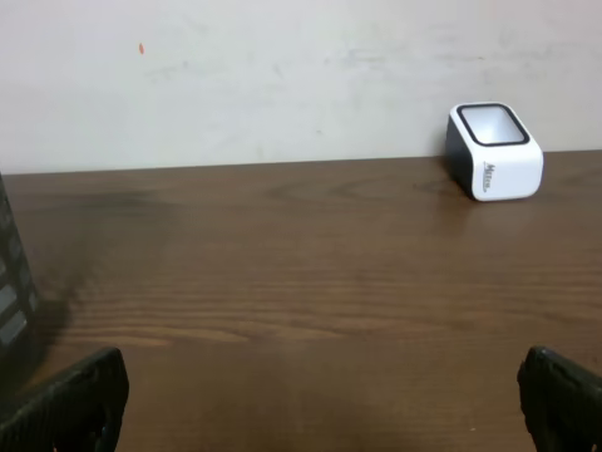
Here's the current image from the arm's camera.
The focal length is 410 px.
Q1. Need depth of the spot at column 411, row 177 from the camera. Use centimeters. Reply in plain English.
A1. In camera coordinates, the spot at column 411, row 177 has a depth of 55.6 cm.

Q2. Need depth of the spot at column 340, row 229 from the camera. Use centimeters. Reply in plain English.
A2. In camera coordinates, the spot at column 340, row 229 has a depth of 45.4 cm.

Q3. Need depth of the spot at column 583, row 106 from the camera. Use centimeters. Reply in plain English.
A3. In camera coordinates, the spot at column 583, row 106 has a depth of 57.3 cm.

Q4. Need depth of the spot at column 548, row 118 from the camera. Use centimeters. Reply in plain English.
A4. In camera coordinates, the spot at column 548, row 118 has a depth of 58.4 cm.

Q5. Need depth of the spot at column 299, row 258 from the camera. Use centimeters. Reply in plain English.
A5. In camera coordinates, the spot at column 299, row 258 has a depth of 41.3 cm.

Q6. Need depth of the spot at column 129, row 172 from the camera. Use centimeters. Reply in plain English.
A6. In camera coordinates, the spot at column 129, row 172 has a depth of 62.4 cm.

